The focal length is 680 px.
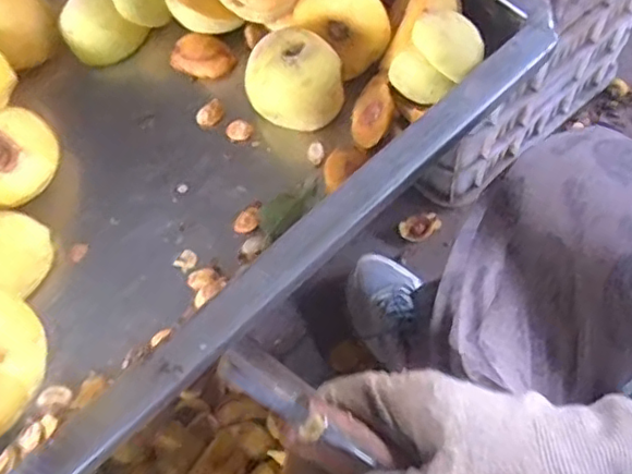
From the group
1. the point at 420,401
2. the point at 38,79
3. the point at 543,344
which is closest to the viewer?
the point at 420,401

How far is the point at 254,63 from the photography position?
42.5cm

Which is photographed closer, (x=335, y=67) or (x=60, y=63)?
(x=335, y=67)

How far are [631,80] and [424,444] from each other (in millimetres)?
818

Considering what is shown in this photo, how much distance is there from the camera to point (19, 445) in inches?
15.16

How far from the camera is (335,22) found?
0.433 meters

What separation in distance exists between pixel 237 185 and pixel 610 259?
0.233 m

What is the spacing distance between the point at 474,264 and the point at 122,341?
0.215 meters

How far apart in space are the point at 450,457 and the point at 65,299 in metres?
0.265

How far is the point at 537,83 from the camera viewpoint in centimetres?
74.5

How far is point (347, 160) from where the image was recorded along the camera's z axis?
41.5 centimetres

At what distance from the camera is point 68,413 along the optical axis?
1.260ft

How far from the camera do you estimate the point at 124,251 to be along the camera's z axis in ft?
1.405

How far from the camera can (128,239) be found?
0.431 meters

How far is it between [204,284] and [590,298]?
217 mm

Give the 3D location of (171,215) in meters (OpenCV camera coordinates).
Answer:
(-0.090, -0.014, 0.436)

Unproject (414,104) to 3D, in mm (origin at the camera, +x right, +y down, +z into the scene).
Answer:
(63, -85, 424)

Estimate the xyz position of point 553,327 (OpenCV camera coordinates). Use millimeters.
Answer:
(125, 48, 347)

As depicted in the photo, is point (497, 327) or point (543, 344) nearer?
point (543, 344)

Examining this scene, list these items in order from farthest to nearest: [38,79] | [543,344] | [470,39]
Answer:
[38,79]
[470,39]
[543,344]

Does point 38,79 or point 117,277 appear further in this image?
point 38,79

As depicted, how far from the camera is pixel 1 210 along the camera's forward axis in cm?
42.6

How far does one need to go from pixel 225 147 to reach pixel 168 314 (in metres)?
0.116
